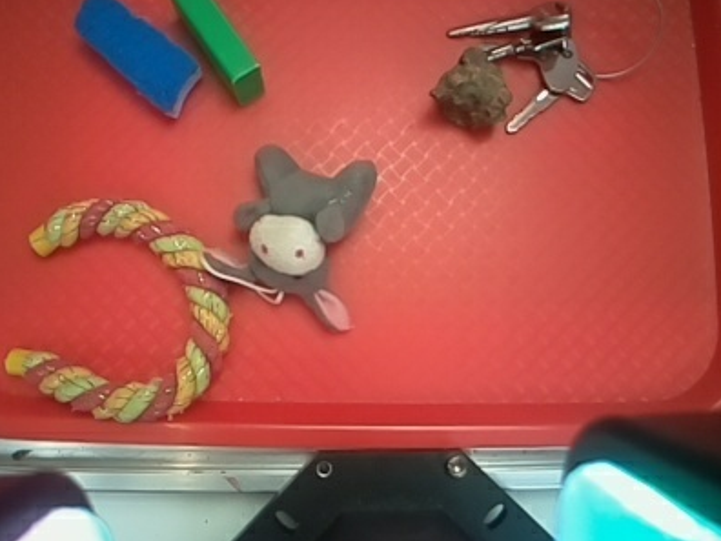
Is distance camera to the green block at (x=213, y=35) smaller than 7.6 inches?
No.
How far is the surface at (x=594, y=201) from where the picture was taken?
12.0 inches.
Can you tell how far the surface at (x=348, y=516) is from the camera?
10.4 inches.
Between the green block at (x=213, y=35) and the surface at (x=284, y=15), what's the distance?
1.7 inches.
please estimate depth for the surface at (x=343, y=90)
11.9 inches.
